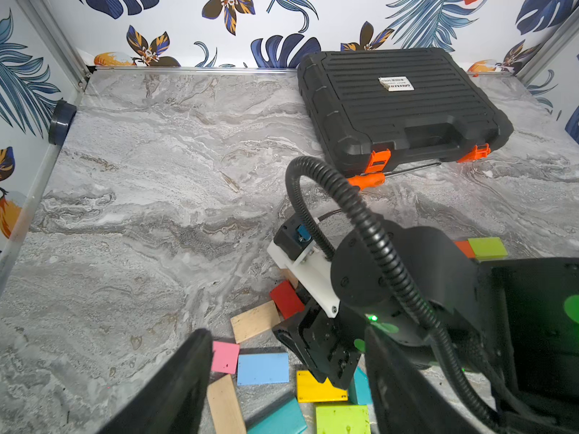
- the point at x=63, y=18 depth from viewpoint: 0.474 metres
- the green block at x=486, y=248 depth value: 0.398 metres
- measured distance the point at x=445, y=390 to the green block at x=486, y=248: 0.217 metres
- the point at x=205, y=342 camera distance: 0.091 metres
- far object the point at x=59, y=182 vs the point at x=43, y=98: the point at x=43, y=98
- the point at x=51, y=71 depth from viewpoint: 0.471 metres
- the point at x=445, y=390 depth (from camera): 0.316 metres
